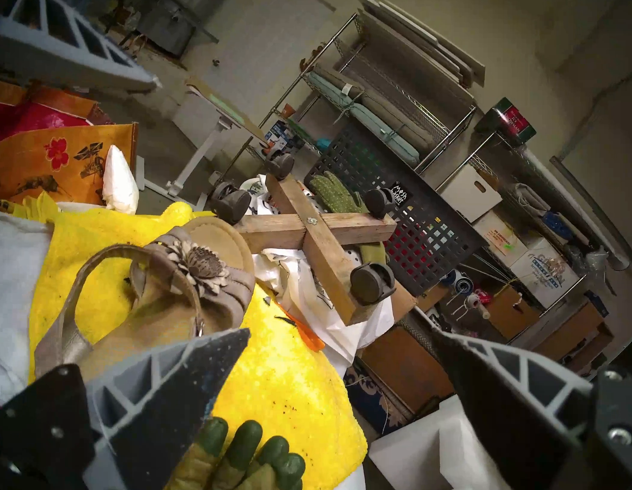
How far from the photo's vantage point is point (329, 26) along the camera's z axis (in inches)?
101.29

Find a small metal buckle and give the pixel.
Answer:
(199, 330)

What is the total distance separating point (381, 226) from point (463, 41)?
2.56m

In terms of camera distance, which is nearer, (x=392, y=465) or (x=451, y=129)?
(x=392, y=465)

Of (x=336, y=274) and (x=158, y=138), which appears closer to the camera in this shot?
(x=336, y=274)

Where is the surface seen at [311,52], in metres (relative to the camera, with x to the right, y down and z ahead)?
(-0.059, -1.830, 2.650)

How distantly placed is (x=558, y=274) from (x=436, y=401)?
46.32 inches

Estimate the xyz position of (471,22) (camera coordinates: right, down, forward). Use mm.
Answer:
(1264, -1869, 2081)

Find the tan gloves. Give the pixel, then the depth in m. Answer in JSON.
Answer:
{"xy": [228, 482], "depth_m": 0.162}

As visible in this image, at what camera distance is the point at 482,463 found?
757 millimetres

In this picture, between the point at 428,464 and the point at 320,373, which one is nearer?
the point at 320,373

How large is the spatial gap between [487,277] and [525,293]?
0.916 feet

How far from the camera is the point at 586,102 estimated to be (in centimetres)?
181.3

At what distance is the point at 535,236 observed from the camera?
181.8 centimetres

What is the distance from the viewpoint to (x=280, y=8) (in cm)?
272.5

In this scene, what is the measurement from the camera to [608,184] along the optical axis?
179.3 centimetres

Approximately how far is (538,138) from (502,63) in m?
0.68

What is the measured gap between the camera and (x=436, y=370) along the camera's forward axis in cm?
159.9

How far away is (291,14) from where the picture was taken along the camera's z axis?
8.835 ft
